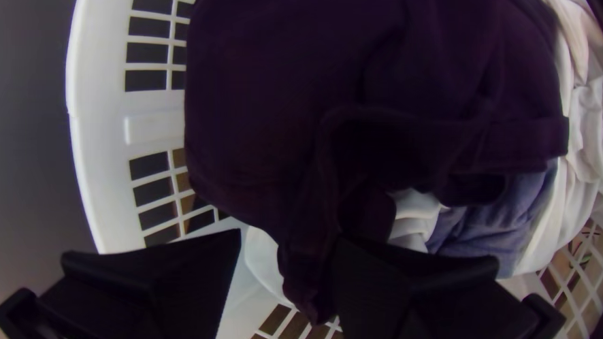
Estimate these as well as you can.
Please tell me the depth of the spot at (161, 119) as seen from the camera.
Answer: 14 centimeters.
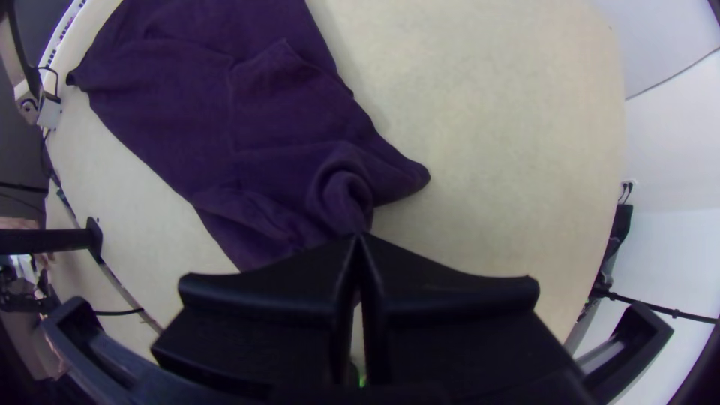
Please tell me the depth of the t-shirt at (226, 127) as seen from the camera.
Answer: 21 centimeters.
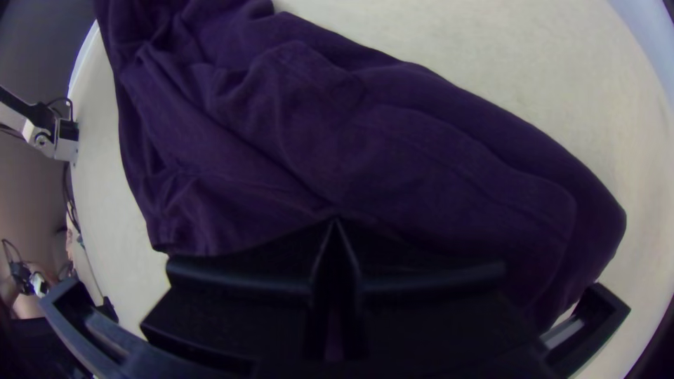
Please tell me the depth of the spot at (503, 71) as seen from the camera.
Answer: 10 centimeters.
